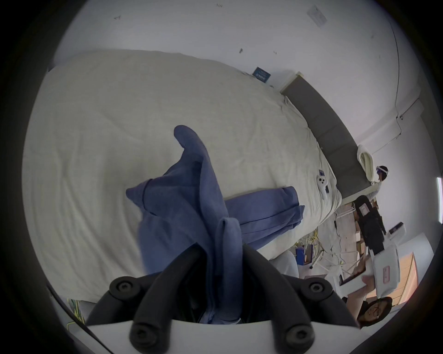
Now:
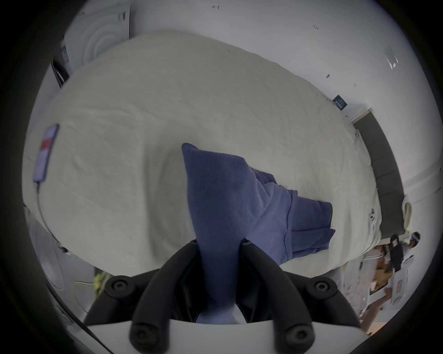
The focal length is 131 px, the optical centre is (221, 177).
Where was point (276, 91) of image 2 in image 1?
[150, 80]
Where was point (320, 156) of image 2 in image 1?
[202, 130]
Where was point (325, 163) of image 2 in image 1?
[212, 135]
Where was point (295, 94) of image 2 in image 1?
[184, 75]
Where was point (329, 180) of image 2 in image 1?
[221, 154]
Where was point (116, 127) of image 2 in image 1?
out of view
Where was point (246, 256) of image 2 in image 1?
on the gripper
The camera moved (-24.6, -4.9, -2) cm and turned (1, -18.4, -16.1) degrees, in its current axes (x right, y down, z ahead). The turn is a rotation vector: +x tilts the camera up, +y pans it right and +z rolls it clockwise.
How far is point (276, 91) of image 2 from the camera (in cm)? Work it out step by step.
Match in image 1: (150, 80)
Lens distortion: too large to triangulate
Estimated depth: about 41.6 cm
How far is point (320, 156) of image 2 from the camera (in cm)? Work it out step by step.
Match in image 1: (202, 130)
Lens distortion: too large to triangulate
Estimated depth: about 36.7 cm
